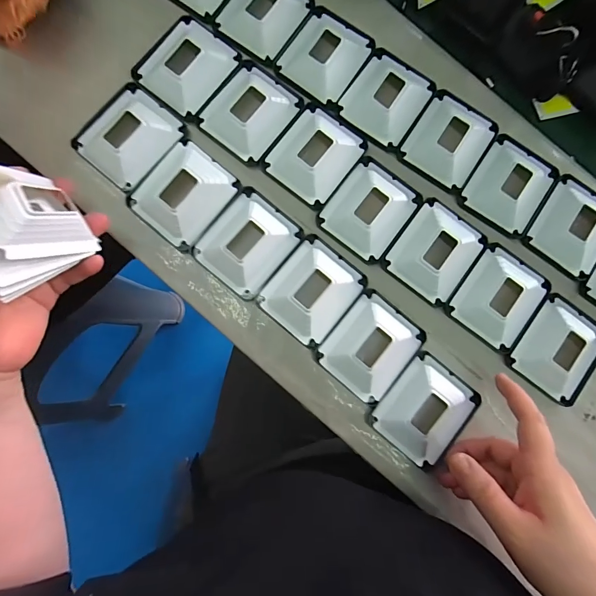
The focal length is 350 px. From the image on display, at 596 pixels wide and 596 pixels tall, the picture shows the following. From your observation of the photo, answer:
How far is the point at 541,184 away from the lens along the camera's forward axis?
324mm

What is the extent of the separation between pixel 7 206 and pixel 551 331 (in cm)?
41.1

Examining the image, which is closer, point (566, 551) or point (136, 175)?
point (566, 551)

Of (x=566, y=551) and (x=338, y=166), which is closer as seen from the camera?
(x=566, y=551)

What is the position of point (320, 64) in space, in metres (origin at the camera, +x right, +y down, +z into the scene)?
(0.020, -0.208, 0.315)

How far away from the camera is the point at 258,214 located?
0.303m

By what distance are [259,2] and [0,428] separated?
1.292ft

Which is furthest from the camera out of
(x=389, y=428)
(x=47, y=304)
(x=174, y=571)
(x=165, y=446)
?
(x=165, y=446)

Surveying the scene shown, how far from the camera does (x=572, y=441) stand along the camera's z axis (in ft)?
1.022

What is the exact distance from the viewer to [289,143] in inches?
12.32

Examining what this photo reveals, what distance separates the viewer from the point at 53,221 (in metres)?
0.232

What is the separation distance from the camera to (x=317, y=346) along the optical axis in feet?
0.976

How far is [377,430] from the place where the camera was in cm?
29.6

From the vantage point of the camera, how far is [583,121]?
0.351m

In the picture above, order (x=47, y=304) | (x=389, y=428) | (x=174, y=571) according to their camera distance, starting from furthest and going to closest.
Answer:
(x=389, y=428), (x=47, y=304), (x=174, y=571)

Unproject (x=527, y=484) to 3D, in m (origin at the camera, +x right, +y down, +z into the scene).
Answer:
(0.150, 0.122, 0.232)

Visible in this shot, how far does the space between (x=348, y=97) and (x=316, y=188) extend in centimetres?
9.1

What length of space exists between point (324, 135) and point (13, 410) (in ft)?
1.033

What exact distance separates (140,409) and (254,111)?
102.2cm

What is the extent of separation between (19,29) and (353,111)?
29.8cm

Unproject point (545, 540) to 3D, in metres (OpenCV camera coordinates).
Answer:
(0.147, 0.144, 0.210)

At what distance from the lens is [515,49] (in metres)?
0.342

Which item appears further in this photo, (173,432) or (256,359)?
(173,432)
